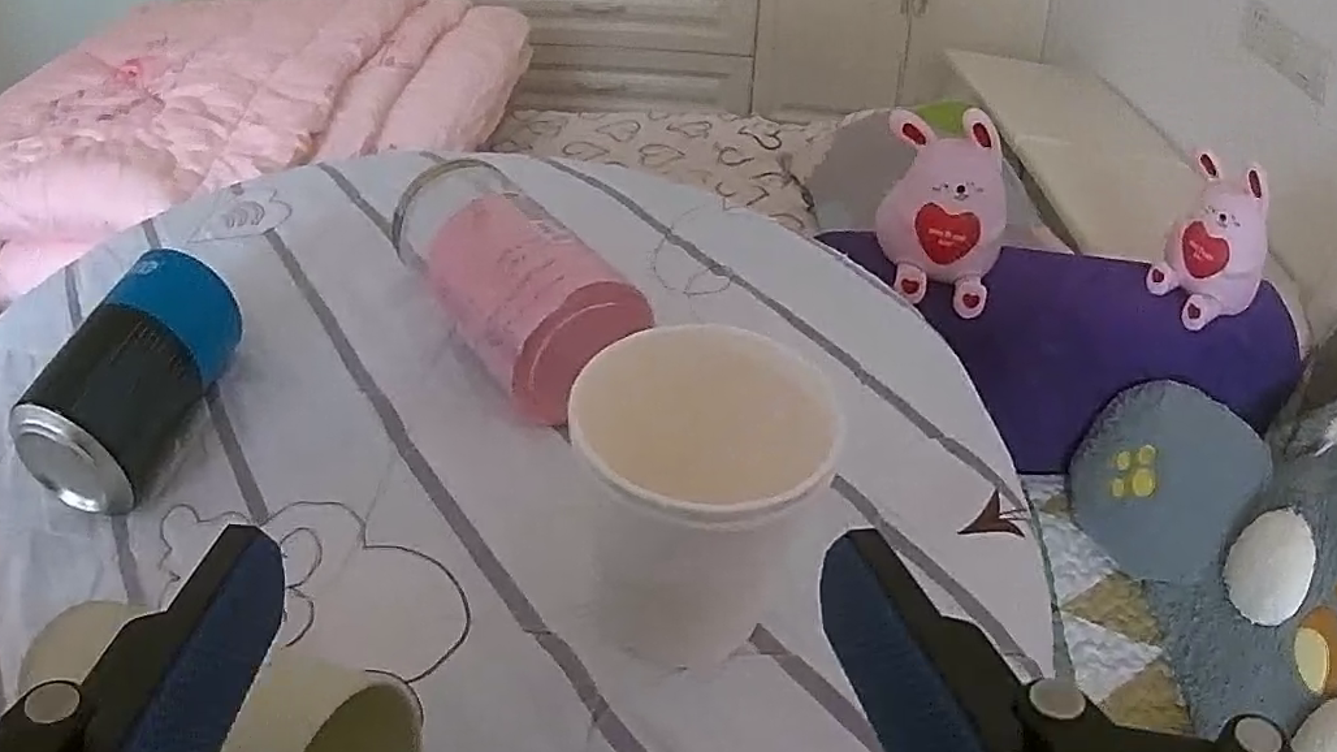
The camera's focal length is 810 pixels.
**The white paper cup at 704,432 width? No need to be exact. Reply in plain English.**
6cm

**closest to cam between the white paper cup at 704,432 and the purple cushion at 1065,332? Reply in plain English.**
The white paper cup is closer.

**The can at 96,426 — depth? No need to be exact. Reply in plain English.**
It's 27cm away.

